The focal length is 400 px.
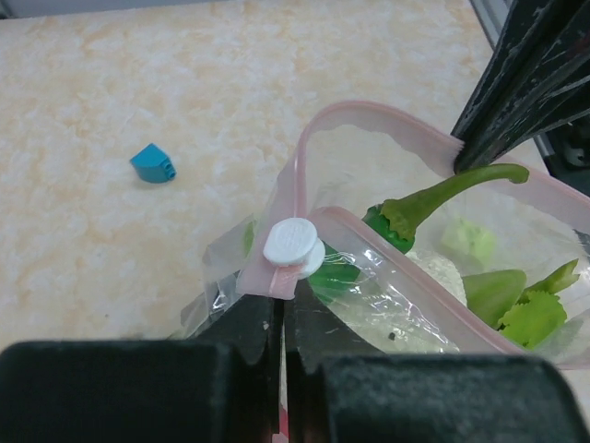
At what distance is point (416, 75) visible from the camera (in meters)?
0.507

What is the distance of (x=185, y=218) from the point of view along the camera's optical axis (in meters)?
0.415

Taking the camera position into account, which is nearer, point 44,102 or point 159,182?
point 159,182

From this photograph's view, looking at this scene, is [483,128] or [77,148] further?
[77,148]

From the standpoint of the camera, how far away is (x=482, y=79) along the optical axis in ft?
0.455

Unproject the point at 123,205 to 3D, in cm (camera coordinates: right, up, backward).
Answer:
(-18.5, 1.7, -42.4)

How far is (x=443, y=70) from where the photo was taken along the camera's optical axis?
1.671 feet

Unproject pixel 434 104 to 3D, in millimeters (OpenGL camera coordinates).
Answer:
(167, 140, -482)

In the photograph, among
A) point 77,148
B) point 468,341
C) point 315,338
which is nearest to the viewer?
point 315,338

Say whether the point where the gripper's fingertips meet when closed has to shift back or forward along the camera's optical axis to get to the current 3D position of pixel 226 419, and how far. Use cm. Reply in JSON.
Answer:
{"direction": "back", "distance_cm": 11.6}

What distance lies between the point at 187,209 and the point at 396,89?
0.962ft

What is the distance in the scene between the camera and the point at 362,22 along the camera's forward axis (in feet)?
1.832

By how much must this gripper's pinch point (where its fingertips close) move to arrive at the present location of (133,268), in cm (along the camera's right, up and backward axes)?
(-15.6, -2.7, -24.0)

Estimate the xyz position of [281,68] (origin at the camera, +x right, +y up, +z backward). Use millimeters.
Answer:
(-18, 199, -518)

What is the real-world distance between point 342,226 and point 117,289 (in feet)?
1.013

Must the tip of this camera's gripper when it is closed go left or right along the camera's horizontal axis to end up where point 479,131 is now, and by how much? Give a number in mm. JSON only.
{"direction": "right", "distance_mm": 71}

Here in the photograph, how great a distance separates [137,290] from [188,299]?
0.052 metres

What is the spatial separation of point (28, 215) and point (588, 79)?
0.484 metres

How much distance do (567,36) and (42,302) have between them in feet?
1.420

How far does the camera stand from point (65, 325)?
0.363 metres

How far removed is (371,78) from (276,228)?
44.3 cm

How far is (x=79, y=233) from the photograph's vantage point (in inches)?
16.11

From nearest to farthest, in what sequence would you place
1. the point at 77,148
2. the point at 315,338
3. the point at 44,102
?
the point at 315,338
the point at 77,148
the point at 44,102

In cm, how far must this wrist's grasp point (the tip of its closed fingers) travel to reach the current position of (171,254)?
27.4

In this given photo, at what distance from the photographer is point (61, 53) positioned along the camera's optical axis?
0.546 meters

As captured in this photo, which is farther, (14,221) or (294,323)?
(14,221)

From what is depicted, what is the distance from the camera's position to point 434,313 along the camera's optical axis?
0.480 feet
